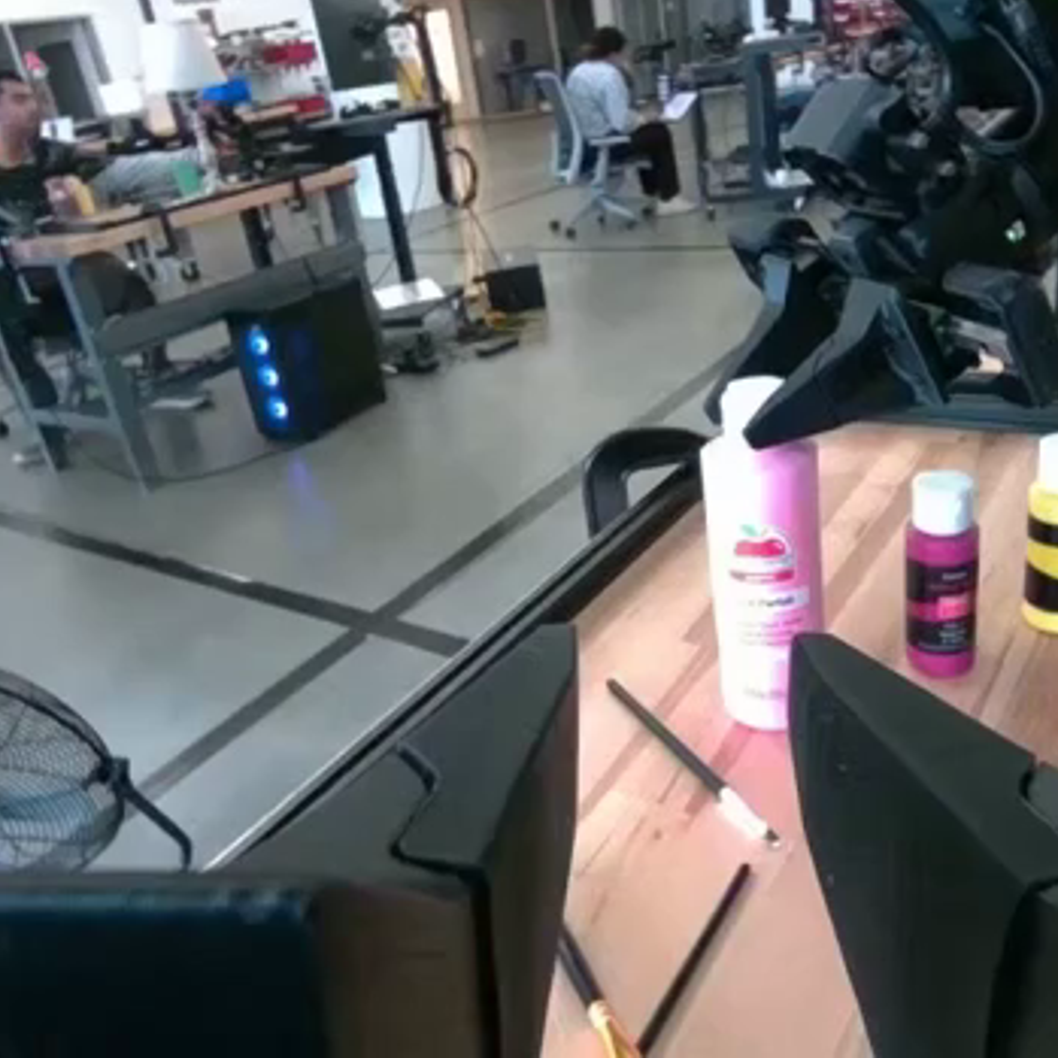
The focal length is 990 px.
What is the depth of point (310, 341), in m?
3.510
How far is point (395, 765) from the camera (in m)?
0.073
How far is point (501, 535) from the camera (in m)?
2.649
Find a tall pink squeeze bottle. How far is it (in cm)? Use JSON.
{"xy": [762, 483], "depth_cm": 40.6}
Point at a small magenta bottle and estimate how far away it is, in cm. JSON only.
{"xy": [944, 541], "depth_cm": 44.8}
